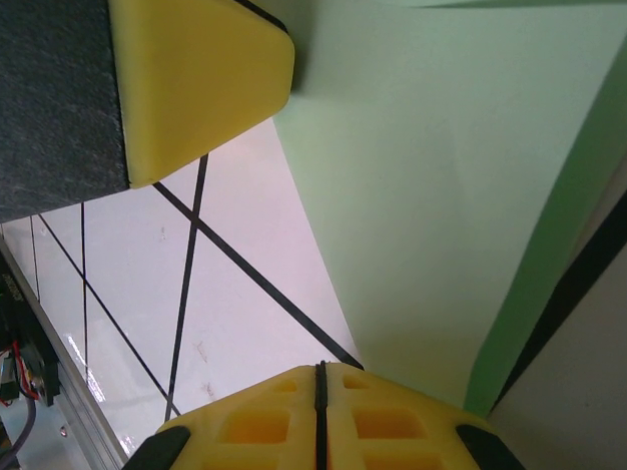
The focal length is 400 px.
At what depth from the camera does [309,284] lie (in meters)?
0.103

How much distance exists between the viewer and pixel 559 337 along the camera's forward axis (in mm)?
65

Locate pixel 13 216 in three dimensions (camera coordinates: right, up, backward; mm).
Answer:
(-53, 3, -69)

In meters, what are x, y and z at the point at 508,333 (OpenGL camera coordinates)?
(0.035, -0.018, -0.070)

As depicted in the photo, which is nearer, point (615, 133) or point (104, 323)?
point (615, 133)

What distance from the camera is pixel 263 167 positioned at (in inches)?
4.17

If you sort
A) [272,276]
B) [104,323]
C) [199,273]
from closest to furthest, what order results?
[272,276], [199,273], [104,323]

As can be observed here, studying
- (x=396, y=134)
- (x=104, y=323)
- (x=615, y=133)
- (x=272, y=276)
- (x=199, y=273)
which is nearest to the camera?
(x=615, y=133)

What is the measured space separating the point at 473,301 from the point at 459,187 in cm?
2.1

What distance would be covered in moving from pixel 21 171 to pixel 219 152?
0.059 metres

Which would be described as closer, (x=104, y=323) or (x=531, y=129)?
(x=531, y=129)

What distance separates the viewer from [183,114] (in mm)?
68

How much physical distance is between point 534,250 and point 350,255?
0.039 m

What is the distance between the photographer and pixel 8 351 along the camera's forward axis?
37.3cm

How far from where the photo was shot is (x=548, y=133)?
0.198ft

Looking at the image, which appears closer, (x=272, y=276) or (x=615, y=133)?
(x=615, y=133)

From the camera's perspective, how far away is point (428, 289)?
0.080 meters

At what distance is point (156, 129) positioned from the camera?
65 mm

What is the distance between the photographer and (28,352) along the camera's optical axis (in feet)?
1.190

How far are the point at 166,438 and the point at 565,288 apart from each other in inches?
2.65

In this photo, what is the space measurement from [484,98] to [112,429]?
300 mm

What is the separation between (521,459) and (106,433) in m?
0.285

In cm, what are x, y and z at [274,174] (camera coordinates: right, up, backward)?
(-1.0, 1.6, -10.4)
